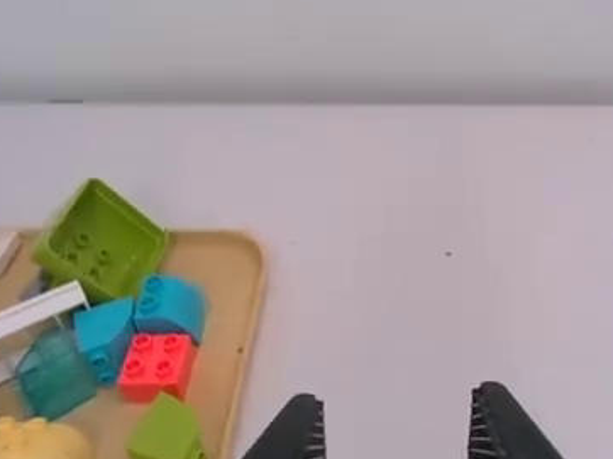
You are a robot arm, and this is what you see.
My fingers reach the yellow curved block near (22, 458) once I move 17.1 cm left, 17.1 cm down and 14.3 cm forward.
